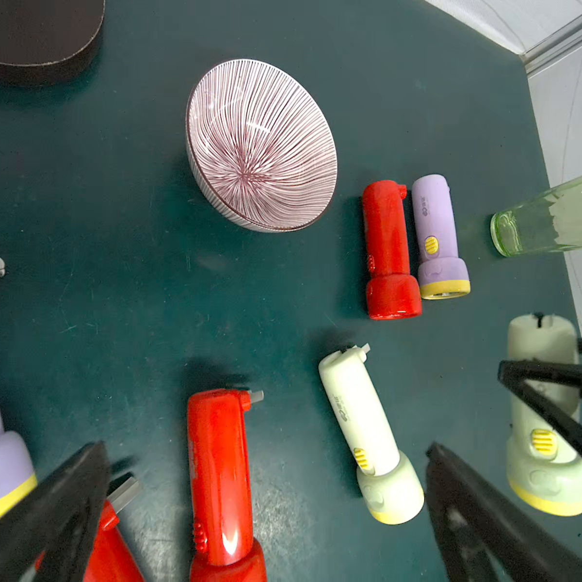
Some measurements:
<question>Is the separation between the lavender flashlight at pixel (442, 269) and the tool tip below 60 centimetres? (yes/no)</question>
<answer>Yes.</answer>
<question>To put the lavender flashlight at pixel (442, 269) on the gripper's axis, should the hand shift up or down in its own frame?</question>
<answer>It's down in the gripper's frame.</answer>
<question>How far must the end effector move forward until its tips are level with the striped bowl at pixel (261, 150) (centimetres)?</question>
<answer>About 21.4 centimetres.</answer>
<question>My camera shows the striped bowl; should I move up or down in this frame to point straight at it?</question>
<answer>I'd say up.</answer>
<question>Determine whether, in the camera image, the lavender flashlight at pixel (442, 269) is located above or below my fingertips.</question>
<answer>The lavender flashlight at pixel (442, 269) appears above the fingertips in the camera image.</answer>
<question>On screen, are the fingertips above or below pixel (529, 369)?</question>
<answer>The fingertips appear below pixel (529, 369) in the frame.</answer>
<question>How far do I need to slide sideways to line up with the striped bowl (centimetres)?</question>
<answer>Roughly 0.5 centimetres left for the striped bowl.</answer>
